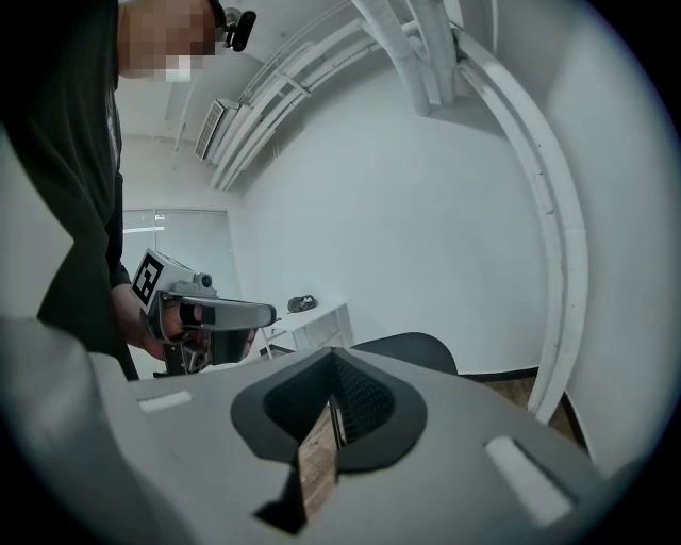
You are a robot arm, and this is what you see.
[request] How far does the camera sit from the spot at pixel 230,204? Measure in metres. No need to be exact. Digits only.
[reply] 2.27
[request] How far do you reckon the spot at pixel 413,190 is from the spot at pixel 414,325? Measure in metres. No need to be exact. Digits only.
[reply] 0.99
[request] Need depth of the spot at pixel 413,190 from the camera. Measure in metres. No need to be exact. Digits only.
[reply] 1.01
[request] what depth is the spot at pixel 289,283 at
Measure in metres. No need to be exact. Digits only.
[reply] 1.93
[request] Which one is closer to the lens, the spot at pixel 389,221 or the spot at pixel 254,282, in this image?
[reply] spot at pixel 389,221
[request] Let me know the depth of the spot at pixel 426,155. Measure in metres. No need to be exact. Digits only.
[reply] 0.90
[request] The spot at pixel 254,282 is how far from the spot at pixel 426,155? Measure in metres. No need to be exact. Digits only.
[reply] 2.74
